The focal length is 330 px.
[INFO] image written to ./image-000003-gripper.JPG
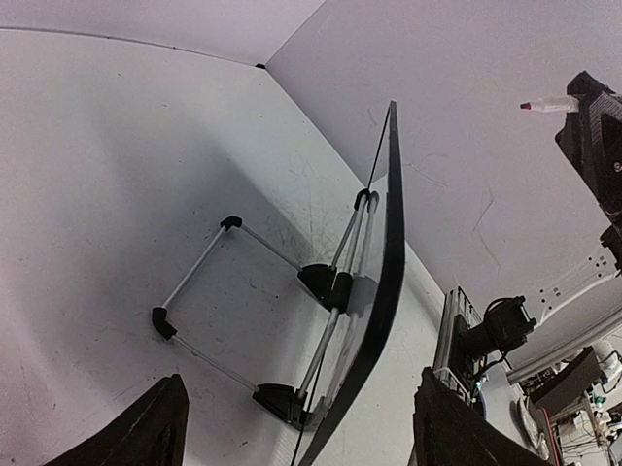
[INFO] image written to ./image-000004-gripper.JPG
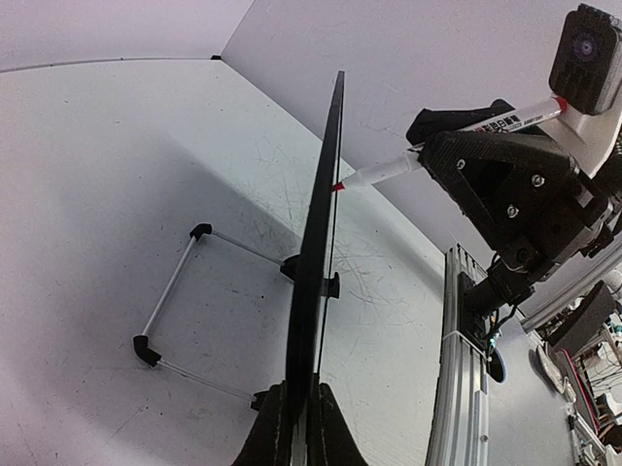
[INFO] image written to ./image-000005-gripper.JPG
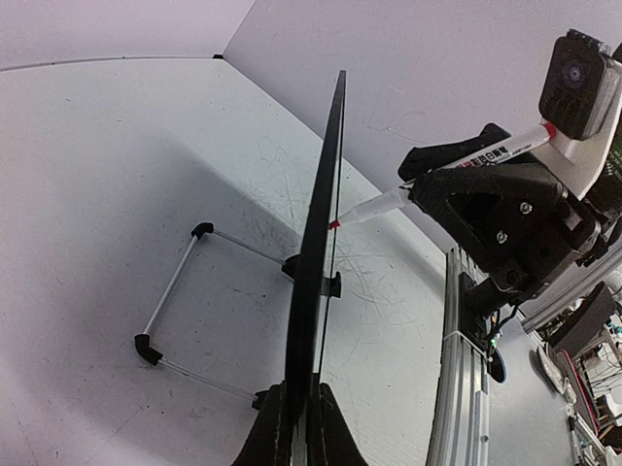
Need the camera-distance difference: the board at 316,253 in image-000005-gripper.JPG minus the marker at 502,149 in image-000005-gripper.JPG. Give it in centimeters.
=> Approx. -5.7 cm.
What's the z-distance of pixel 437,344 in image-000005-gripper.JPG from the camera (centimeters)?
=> Approx. 45.2 cm.
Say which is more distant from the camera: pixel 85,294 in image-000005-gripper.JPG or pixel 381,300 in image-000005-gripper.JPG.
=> Pixel 381,300 in image-000005-gripper.JPG.
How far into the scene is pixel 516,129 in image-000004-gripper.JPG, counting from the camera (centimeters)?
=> Approx. 13.1 cm.
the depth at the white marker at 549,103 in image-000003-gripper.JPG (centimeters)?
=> Approx. 13.7 cm.
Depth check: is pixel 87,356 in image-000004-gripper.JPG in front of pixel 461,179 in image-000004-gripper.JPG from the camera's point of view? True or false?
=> False.
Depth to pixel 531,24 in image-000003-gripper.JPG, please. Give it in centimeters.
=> Approx. 50.1 cm.
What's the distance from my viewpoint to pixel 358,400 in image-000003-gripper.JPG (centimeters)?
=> Approx. 32.0 cm.
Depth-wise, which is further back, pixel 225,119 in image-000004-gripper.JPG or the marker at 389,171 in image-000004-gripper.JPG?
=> Pixel 225,119 in image-000004-gripper.JPG.
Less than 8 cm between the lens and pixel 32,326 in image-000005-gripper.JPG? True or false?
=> False.
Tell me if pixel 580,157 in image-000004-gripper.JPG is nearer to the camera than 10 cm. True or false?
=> False.
